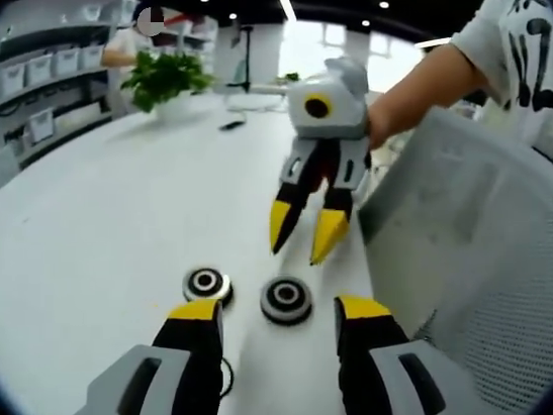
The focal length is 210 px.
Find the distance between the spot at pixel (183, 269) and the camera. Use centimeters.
19.7
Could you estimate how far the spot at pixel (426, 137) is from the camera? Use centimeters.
20.7
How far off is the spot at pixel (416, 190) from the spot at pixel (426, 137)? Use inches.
2.7
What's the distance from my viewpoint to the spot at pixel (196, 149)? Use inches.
18.6
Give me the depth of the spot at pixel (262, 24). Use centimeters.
364.4
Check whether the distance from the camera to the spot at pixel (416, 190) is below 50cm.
yep
